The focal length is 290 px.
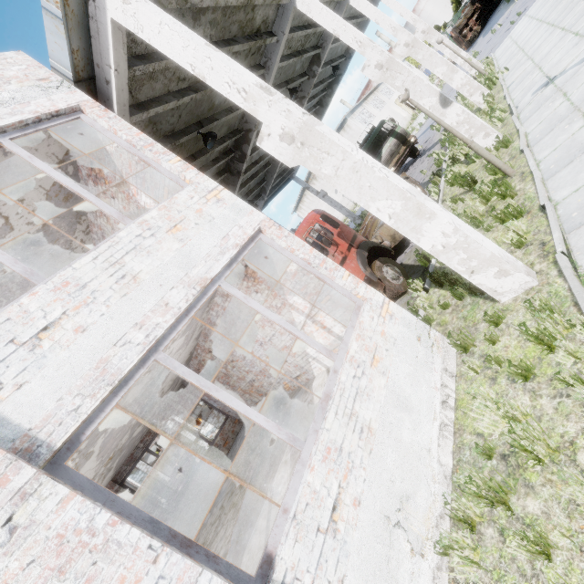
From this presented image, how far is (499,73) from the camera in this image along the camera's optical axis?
1364 cm

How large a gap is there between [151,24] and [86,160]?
2675 mm

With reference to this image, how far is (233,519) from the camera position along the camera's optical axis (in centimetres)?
669

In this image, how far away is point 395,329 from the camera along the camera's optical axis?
192 inches

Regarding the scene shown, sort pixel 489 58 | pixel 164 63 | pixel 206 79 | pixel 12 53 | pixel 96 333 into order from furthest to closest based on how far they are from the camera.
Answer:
pixel 489 58 > pixel 164 63 > pixel 12 53 > pixel 206 79 > pixel 96 333

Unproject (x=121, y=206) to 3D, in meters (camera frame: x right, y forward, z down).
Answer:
(-3.53, 6.06, -1.77)

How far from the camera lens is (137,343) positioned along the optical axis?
3.19m

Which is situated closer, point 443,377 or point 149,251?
point 149,251

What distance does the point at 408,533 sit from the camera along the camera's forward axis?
3268mm

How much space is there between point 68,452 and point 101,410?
15.4 inches

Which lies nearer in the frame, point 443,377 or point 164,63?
point 443,377

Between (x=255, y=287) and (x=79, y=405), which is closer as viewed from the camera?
(x=79, y=405)

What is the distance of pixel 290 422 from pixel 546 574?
5.16 m

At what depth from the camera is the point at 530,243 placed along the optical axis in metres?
5.16

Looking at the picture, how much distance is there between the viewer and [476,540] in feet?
10.3

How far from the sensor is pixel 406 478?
3596 millimetres

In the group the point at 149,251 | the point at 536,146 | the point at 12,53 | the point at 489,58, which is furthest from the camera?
the point at 489,58

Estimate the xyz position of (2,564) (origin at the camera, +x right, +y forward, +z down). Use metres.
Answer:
(-1.94, 1.95, 1.82)

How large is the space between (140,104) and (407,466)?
8.52 meters

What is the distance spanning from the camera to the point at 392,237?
33.2 ft

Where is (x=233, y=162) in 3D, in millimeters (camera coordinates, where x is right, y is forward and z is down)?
(-2697, 13383, -5918)

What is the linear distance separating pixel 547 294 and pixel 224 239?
4.79 meters

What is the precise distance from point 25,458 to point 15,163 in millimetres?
4727
